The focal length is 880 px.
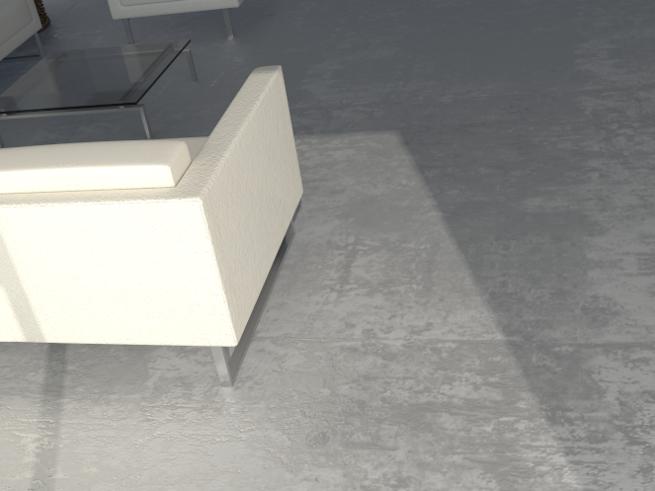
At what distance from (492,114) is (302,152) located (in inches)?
29.9

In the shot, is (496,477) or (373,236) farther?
(373,236)

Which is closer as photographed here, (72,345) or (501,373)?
(501,373)

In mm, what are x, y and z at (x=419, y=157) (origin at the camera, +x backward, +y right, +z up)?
(-3299, 339, 324)

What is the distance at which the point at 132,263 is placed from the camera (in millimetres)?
2137

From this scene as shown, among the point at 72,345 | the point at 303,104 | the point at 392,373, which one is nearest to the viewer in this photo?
the point at 392,373

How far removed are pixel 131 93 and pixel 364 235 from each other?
1.45 meters

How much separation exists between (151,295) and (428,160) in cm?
142

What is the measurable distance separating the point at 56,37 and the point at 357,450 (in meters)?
4.08

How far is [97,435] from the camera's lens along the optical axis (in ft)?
7.36

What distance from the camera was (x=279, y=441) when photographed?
7.01 ft

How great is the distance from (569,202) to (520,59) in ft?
4.09

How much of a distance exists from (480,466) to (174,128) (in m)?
2.38

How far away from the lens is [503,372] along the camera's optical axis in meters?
2.24

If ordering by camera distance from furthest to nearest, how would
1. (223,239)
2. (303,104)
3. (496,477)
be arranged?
(303,104) > (223,239) > (496,477)

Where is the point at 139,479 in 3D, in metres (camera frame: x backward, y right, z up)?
(-2.09, -0.46, -0.57)

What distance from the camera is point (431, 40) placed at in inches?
169

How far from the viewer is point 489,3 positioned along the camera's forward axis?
15.1ft

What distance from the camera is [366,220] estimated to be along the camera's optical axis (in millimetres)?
2969

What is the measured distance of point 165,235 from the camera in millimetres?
2071

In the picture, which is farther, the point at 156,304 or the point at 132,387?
the point at 132,387

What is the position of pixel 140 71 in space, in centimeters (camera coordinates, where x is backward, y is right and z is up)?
(-400, -85, 79)

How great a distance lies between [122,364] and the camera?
2485 millimetres
